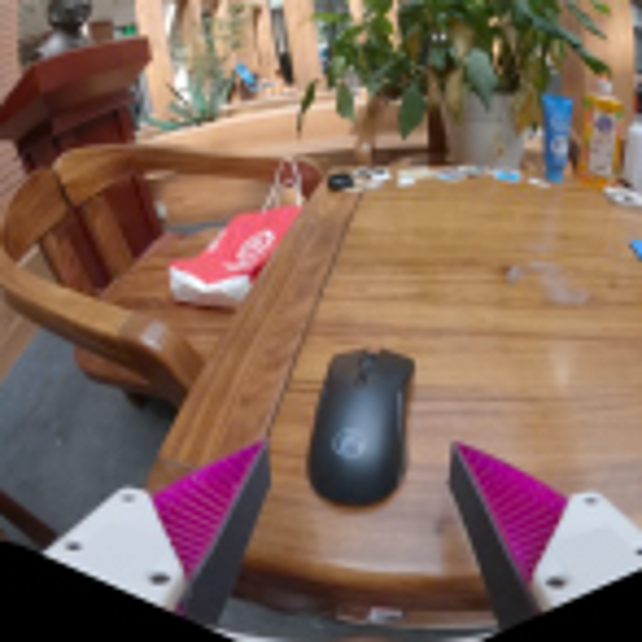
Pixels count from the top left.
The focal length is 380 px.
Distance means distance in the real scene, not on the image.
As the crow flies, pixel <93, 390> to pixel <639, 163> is 62 inches.
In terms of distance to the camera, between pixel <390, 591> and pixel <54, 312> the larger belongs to pixel <54, 312>.
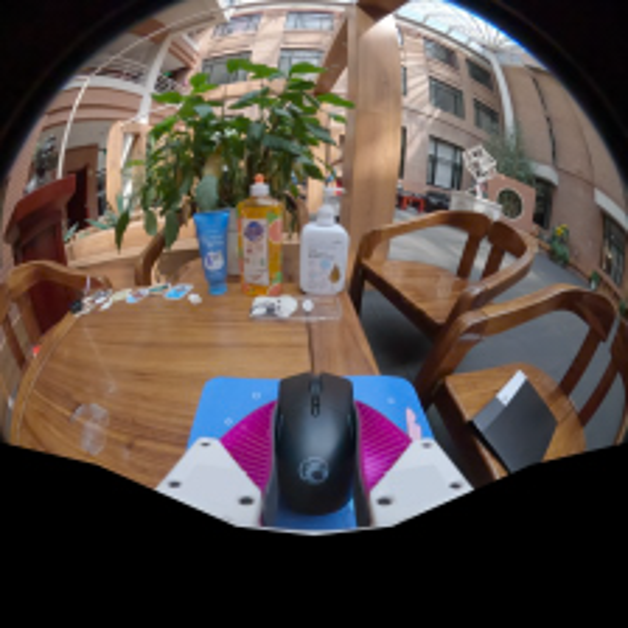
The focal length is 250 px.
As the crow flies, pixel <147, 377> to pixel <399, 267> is 43 inches.
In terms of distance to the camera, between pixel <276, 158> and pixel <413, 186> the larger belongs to pixel <413, 186>.
